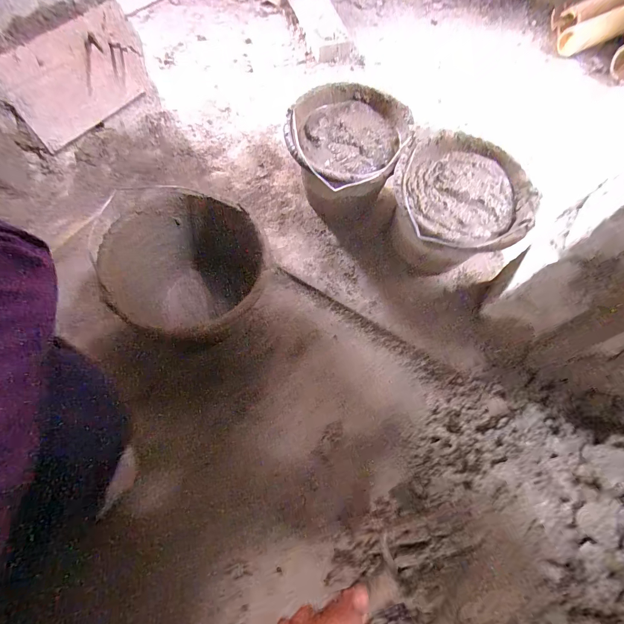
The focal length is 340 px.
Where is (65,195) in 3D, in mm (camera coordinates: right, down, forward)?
(-500, -236, 689)

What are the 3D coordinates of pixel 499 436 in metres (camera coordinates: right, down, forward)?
(0.296, 0.196, 0.537)

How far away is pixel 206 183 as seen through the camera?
72.8 cm

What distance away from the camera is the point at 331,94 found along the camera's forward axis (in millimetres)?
653

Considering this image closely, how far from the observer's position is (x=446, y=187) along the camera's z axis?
583mm

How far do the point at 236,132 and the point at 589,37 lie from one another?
982 mm

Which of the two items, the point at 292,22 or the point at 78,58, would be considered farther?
the point at 292,22

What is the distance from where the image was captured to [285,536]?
19.84 inches

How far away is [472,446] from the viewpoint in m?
0.54

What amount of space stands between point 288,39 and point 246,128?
324mm

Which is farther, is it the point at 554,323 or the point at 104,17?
the point at 104,17

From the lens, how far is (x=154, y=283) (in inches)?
24.01

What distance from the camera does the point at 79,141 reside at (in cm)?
67.1

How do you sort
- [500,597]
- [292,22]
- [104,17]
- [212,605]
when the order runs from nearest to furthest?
[500,597] < [212,605] < [104,17] < [292,22]

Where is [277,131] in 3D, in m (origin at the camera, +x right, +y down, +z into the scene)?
(-0.080, -0.423, 0.795)

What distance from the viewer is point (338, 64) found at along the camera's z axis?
0.88m

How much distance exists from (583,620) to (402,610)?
0.667 feet

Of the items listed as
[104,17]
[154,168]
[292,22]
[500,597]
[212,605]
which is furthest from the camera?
[292,22]

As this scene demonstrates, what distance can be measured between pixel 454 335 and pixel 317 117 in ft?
1.59

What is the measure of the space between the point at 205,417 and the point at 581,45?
1.33m

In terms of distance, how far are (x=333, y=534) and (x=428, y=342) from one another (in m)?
0.35

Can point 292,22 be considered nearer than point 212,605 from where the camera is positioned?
No

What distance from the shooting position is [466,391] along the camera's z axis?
0.58 metres
